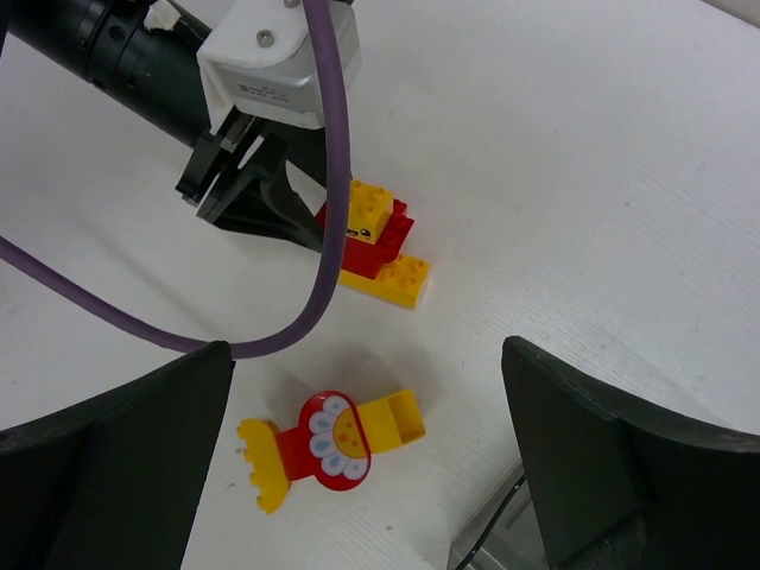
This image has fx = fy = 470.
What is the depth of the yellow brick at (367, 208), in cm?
29.1
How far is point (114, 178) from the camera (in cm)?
41.6
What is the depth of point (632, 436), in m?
0.07
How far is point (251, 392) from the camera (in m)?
0.37
